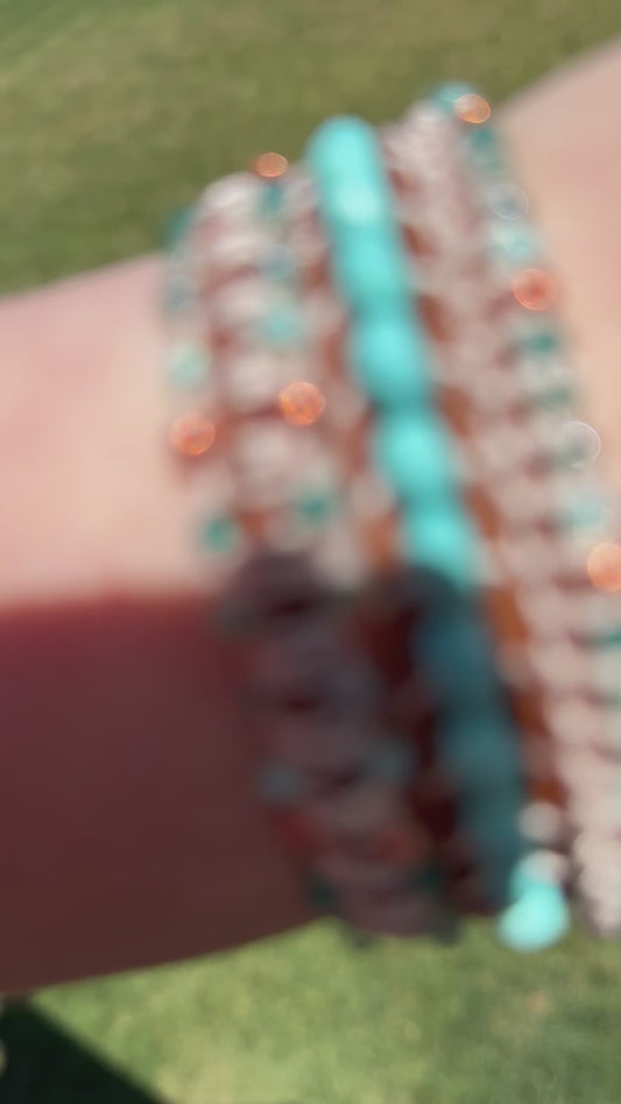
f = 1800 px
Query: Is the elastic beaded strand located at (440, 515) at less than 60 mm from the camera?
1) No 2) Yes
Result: 1
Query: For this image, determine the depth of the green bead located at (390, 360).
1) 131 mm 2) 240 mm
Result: 1
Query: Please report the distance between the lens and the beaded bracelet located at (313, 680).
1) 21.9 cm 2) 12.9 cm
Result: 2
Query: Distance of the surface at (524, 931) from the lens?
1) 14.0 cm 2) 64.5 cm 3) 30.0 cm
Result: 1
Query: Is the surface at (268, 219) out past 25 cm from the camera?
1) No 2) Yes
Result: 1
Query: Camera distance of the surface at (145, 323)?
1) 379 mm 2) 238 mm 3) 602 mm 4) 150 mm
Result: 4
